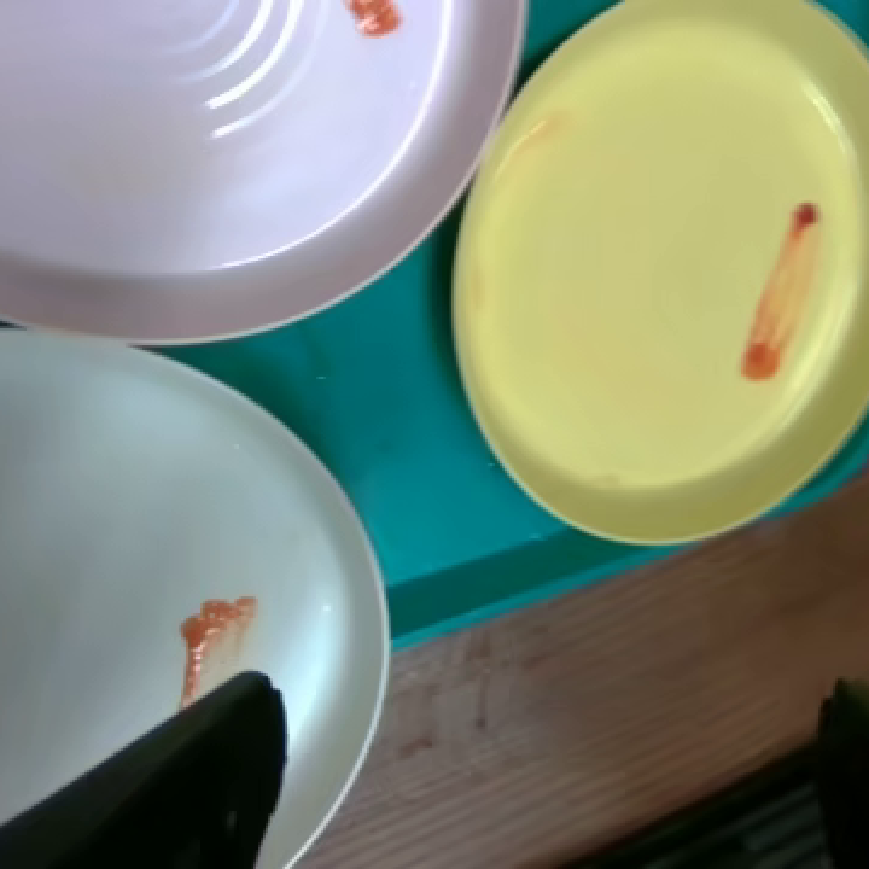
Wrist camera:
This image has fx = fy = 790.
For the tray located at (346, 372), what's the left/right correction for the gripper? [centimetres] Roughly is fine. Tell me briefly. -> 6 cm to the left.
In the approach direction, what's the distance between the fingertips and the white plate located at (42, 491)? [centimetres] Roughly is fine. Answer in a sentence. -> I'd say 11 cm.
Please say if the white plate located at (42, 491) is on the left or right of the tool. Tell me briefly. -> Confirmed: left.
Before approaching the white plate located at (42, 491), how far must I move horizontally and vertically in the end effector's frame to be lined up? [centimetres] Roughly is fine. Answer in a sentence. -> Move the gripper 14 cm to the left and 3 cm down.
